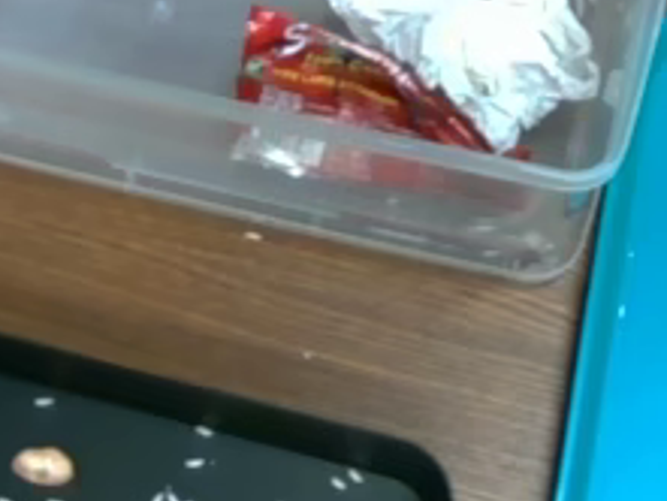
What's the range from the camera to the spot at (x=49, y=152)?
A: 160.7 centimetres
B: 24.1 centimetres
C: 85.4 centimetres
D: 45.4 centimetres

D: 45.4 centimetres

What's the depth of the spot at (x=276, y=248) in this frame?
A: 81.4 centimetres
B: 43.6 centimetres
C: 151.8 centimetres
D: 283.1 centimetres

B: 43.6 centimetres

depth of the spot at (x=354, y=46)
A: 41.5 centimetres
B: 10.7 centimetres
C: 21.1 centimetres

A: 41.5 centimetres

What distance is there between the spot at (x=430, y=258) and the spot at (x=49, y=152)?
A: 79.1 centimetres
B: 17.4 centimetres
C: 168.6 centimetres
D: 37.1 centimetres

B: 17.4 centimetres

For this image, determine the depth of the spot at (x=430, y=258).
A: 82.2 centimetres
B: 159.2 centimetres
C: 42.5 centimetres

C: 42.5 centimetres

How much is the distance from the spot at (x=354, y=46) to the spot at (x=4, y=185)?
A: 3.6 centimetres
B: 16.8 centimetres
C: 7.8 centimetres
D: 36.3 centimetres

B: 16.8 centimetres

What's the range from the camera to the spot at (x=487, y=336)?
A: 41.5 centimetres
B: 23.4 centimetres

A: 41.5 centimetres

